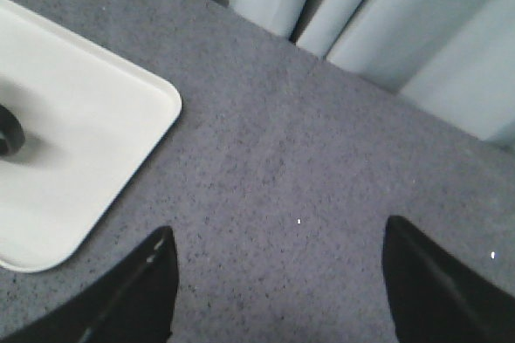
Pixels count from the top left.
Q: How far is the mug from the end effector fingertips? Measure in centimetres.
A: 29.7cm
